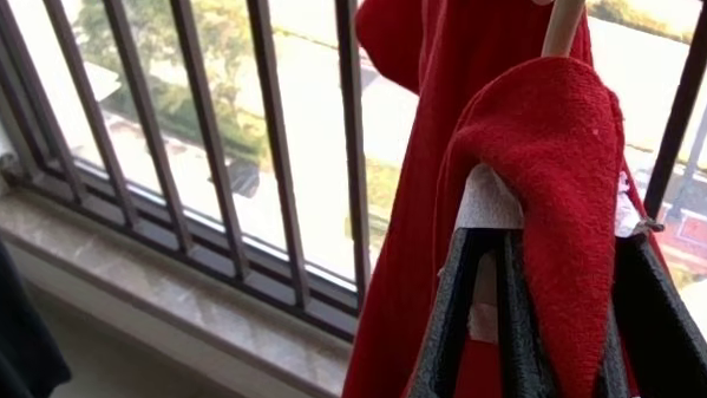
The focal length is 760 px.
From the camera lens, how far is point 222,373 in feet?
4.810

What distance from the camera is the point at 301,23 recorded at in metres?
1.002

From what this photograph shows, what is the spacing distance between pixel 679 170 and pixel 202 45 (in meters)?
0.705

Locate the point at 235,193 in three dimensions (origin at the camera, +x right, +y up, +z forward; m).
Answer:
(-0.193, 0.010, 1.348)

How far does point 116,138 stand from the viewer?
146.2cm

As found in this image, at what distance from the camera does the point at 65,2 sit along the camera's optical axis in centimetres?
129.3

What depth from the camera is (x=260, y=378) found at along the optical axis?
4.602 feet

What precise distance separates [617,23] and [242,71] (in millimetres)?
593

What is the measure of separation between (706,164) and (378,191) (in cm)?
48.7

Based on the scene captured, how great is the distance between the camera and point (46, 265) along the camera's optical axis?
1.575 metres

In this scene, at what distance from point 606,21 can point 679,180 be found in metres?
0.190

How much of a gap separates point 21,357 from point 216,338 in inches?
17.51

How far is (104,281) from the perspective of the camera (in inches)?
58.24

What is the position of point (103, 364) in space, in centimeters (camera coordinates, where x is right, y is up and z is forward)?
(-50.5, -34.1, 166.6)

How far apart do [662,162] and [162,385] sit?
1187 mm

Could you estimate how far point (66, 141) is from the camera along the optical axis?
5.049ft

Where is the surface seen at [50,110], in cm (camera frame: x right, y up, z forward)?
(-54.2, 16.2, 149.6)

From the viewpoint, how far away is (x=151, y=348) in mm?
1648
